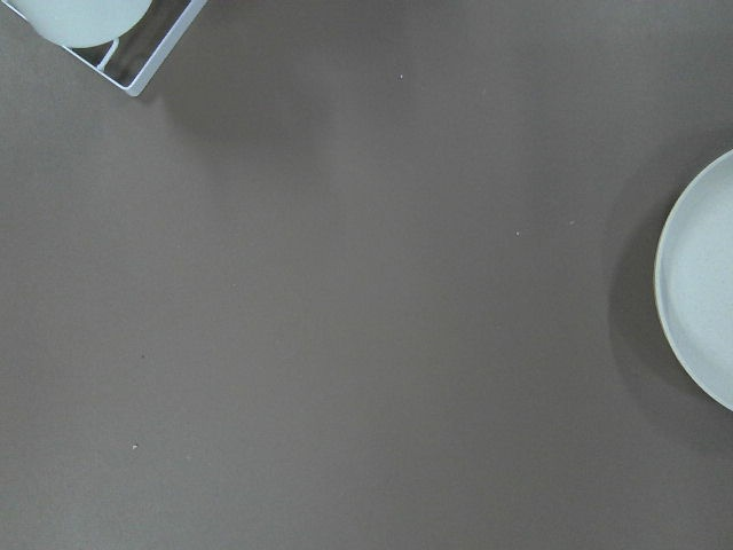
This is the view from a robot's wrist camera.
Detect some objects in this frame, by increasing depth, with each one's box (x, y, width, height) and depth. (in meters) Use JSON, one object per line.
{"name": "white dish rack", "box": [63, 0, 144, 96], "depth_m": 0.369}
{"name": "white plate", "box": [654, 151, 79, 259], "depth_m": 0.381}

